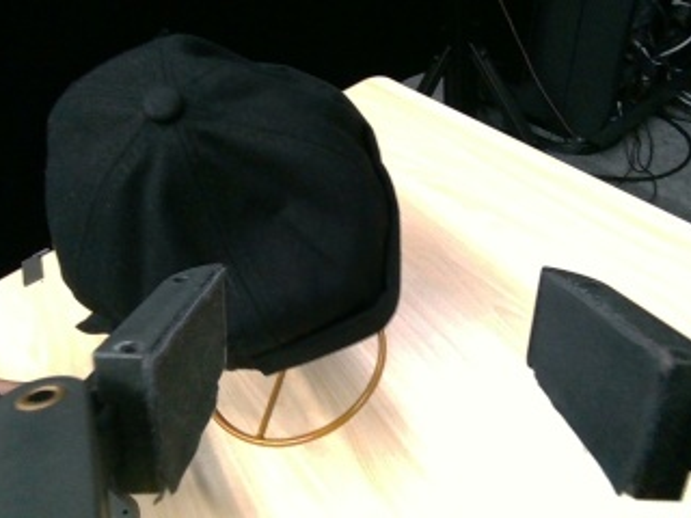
Question: distance from the cap at pixel (221, 184) to point (46, 441)?
Answer: 147 mm

Question: Camera distance of the cap at pixel (221, 184)?
Answer: 189 mm

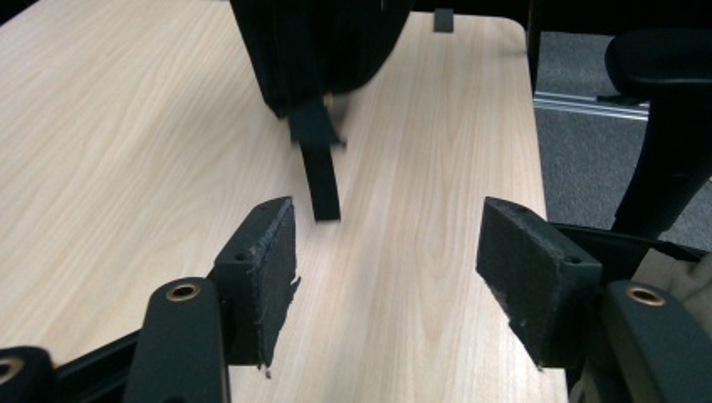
Question: distance from point (130, 56) to the black chair at pixel (664, 126)?
Answer: 554 mm

Question: Camera distance of point (130, 56)?
Answer: 377 mm

